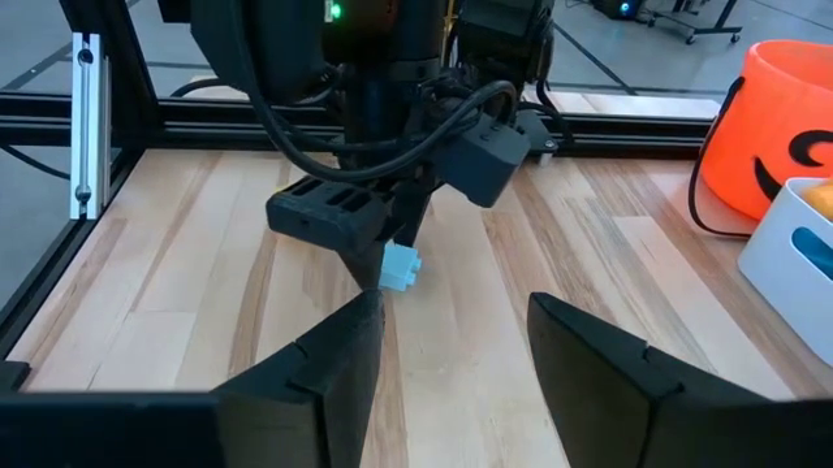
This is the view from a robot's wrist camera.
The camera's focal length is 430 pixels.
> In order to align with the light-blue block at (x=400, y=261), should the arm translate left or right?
Left, as far as I can tell.
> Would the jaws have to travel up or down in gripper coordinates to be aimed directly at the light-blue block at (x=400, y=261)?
It's down.
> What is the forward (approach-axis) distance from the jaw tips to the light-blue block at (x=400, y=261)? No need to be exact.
19 cm ahead.
